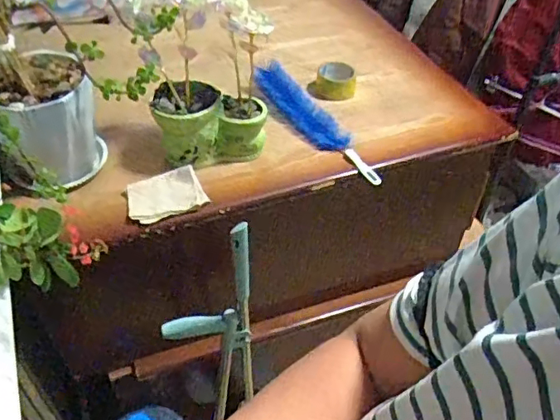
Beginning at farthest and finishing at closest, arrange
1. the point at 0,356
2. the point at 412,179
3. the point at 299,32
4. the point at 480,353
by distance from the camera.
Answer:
the point at 299,32 > the point at 412,179 > the point at 0,356 > the point at 480,353

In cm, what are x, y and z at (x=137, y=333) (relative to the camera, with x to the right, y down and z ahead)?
(-29.5, 25.6, 112.5)

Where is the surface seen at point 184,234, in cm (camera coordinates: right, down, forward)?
(-16.4, 4.2, 94.6)

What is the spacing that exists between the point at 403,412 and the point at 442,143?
0.84 meters

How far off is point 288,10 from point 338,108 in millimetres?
399

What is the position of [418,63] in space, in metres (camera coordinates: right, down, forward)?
(0.325, -0.341, 1.302)

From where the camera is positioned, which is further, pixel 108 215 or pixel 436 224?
pixel 436 224

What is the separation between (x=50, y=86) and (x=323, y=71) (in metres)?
0.54

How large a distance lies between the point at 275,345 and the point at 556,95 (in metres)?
0.89

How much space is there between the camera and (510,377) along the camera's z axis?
0.24m

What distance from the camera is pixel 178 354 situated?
115.7 centimetres

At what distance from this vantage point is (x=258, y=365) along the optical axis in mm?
1255

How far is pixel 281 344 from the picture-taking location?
125.2 cm

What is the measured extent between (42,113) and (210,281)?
1.368 ft

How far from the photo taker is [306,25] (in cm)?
138.3

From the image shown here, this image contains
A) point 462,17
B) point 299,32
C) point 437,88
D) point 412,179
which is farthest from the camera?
point 462,17

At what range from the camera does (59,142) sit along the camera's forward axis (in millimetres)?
886

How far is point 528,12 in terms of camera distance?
1173 millimetres

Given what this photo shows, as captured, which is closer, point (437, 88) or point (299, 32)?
point (437, 88)

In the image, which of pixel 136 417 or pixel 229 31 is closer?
pixel 229 31

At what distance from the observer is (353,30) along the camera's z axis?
1.37m

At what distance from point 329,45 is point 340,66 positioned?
0.19 metres

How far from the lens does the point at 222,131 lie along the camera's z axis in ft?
3.23
